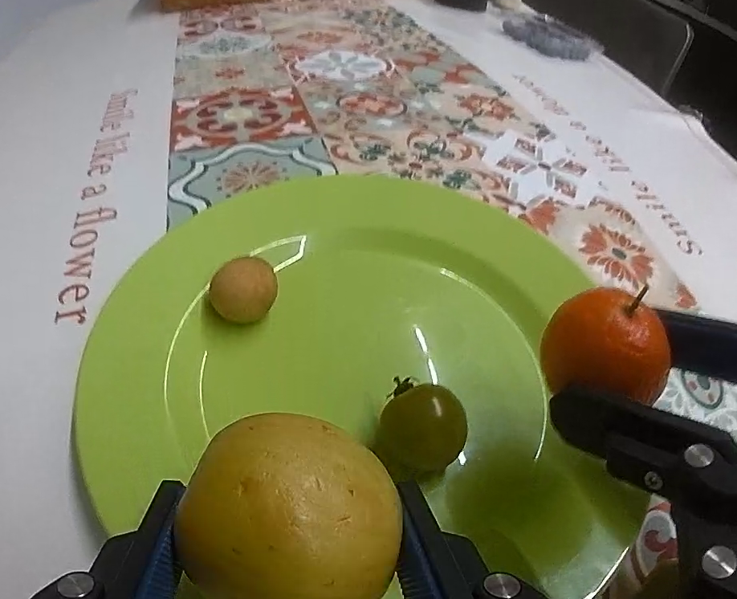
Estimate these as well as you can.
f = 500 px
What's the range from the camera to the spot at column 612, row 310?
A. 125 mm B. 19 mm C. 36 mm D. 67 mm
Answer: A
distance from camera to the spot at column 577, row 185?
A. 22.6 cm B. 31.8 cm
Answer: B
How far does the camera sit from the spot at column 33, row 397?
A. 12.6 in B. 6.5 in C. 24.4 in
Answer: B
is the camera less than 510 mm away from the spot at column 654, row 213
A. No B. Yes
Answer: B
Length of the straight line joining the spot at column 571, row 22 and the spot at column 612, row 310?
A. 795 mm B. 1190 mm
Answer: A
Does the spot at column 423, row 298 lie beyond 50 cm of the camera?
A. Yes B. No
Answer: B
